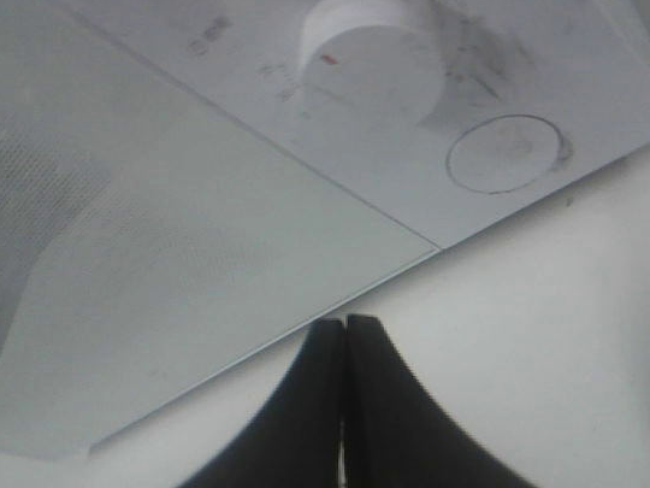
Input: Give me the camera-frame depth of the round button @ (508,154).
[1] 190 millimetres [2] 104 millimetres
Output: 1
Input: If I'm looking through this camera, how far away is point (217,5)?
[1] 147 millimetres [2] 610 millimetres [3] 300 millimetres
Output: 1
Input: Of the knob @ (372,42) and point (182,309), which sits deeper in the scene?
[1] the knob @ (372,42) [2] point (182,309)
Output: 2
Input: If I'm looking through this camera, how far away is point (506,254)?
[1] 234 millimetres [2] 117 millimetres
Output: 1
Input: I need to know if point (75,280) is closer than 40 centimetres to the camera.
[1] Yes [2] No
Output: 1
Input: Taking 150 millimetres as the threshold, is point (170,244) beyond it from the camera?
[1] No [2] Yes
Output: 2
